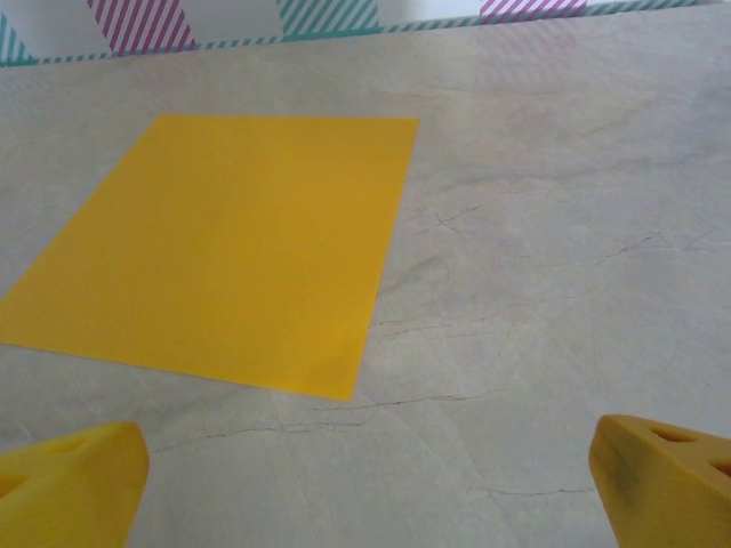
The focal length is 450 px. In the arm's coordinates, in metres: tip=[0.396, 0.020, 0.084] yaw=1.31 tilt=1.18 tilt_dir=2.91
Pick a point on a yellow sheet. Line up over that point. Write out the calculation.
Yellow sheet: at (224, 256)
Spot straight below the gripper: (381, 524)
Gap right in the image: about -0.075 m
Gap up in the image: about 0.122 m
Image right, in the arm's axes = (cos(yaw), sin(yaw)) = (cos(1.31), sin(1.31)) = (0.258, 0.966)
Image up, in the arm's axes = (-sin(yaw), cos(yaw)) = (-0.966, 0.258)
Move = gap right * image right + gap up * image up = -0.075 * (0.258, 0.966) + 0.122 * (-0.966, 0.258) = (-0.137, -0.041) m
Goal = tip + move = (0.396, 0.020) + (-0.137, -0.041) = (0.259, -0.021) m
Distance to move = sqrt((-0.137)^2 + (-0.041)^2) = 0.143 m
Lined up before the move (within 0.02 m)? 0.143 >= 0.02, so no
